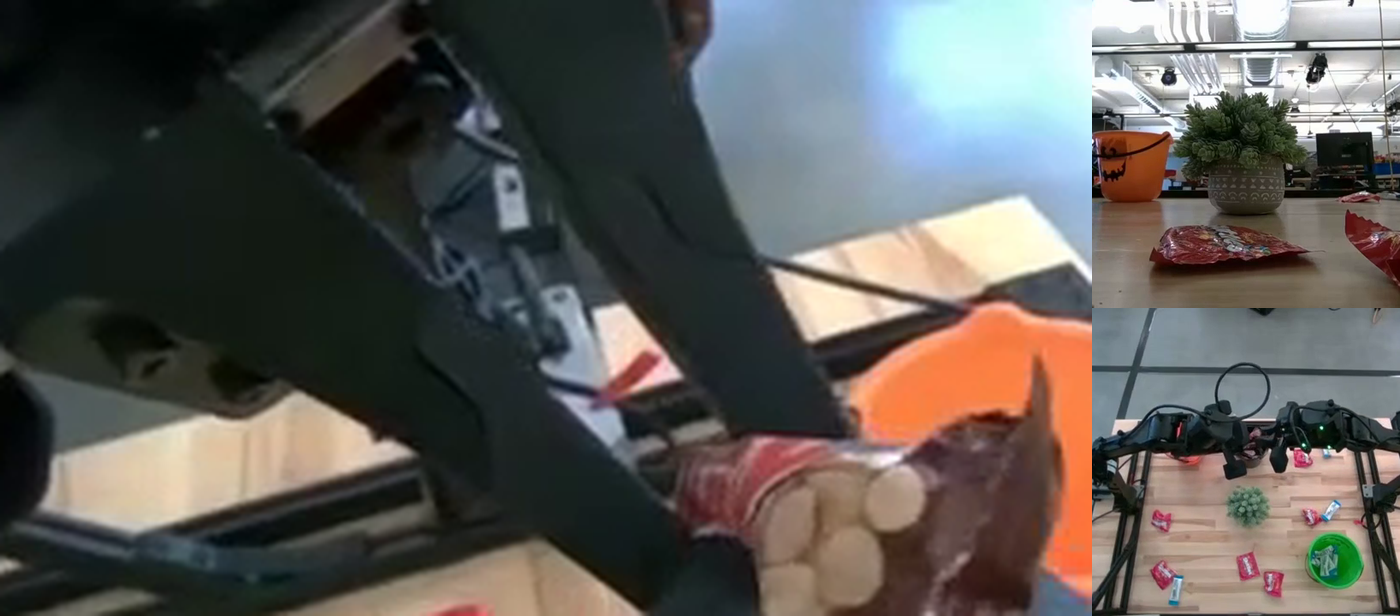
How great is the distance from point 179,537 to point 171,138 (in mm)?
591

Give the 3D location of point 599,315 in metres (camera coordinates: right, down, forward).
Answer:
(0.038, 0.006, 0.828)

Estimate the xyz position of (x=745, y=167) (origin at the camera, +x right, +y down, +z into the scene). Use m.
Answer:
(0.423, -0.291, 2.566)

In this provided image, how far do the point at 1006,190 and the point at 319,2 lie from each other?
236.3cm

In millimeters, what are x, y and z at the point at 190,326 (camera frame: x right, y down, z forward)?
(-30, 2, 114)

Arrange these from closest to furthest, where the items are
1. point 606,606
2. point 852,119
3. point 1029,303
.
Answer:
point 606,606
point 1029,303
point 852,119

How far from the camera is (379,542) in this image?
0.684 meters

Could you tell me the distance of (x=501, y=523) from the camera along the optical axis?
26.38 inches

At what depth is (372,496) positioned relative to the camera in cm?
71.4

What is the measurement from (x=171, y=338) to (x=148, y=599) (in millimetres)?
612

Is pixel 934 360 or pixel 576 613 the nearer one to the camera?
pixel 934 360

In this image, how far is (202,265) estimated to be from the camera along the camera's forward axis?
0.113m

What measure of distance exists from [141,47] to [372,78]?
28mm

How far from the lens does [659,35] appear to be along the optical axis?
11.5cm

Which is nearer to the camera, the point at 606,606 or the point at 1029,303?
the point at 606,606

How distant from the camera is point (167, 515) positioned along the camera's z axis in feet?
2.491

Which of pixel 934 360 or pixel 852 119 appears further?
pixel 852 119

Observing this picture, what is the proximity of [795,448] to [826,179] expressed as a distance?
242.2cm

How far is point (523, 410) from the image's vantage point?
11.7 cm

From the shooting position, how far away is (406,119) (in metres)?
0.154

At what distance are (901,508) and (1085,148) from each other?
2.535 m

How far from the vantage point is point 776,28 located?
120.86 inches

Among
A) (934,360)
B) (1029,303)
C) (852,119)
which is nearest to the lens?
(934,360)
